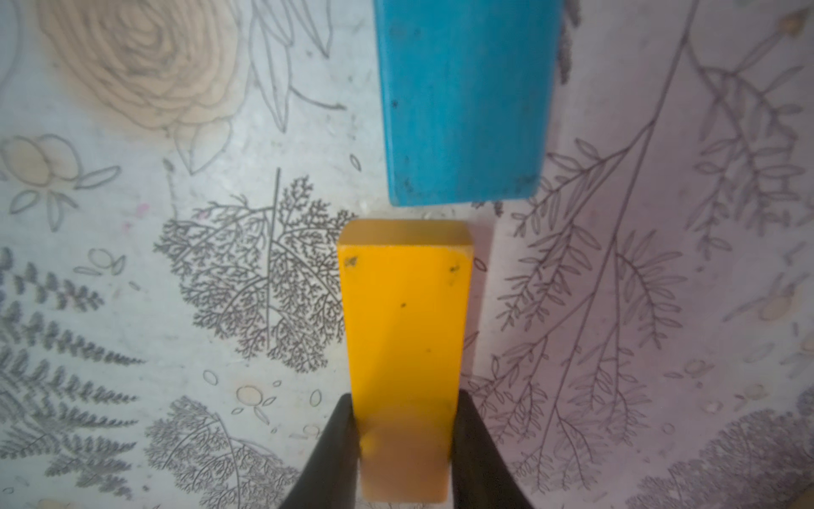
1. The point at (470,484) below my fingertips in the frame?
Yes
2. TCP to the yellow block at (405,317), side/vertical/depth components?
Right by 0 millimetres, up by 43 millimetres, back by 8 millimetres
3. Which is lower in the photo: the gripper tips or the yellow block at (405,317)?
The gripper tips
